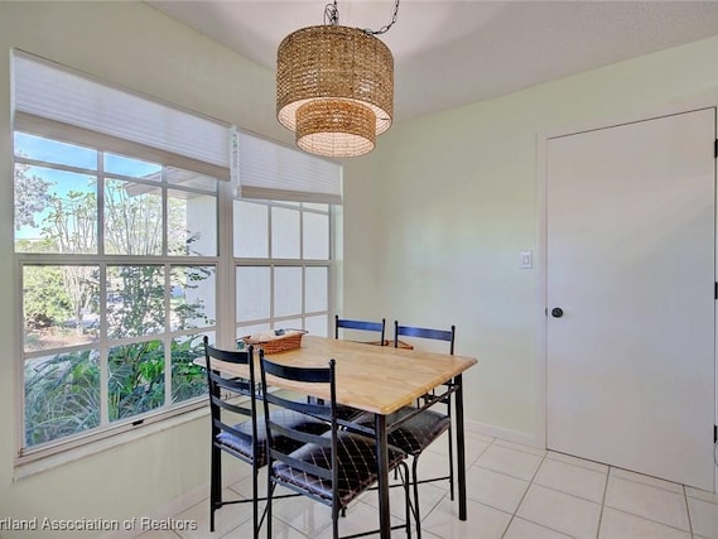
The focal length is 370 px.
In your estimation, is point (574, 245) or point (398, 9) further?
point (574, 245)

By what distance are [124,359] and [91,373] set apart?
0.13 metres

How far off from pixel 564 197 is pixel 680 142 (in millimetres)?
634

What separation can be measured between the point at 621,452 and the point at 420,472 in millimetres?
1237

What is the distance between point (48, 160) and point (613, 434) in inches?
129

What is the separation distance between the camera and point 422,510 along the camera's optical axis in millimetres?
1890

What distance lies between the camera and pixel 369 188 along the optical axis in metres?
3.21

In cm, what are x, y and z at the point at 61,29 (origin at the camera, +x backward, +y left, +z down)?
(-154, 120, -97)

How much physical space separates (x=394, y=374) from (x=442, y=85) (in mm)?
1985

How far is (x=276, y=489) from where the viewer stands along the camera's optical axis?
7.02 feet

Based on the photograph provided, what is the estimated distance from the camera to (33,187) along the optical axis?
153cm

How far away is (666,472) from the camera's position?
2.08 metres

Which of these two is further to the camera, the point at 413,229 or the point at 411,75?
the point at 413,229

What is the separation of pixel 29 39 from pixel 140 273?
995 mm

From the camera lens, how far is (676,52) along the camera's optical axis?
2.02m

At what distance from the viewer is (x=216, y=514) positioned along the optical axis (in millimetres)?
1873

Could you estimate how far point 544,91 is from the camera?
8.09 ft

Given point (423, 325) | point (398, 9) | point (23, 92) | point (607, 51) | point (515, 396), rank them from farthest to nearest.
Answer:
point (423, 325) → point (515, 396) → point (607, 51) → point (398, 9) → point (23, 92)

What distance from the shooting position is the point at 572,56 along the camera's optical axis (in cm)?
212

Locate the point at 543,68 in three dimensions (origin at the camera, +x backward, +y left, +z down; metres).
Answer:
(-2.27, -1.15, -1.26)

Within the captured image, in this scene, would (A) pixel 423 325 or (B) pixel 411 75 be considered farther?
(A) pixel 423 325

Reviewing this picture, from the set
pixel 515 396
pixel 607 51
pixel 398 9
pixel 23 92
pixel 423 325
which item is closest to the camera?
pixel 23 92

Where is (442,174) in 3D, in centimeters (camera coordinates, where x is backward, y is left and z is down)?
(-294, -67, -76)
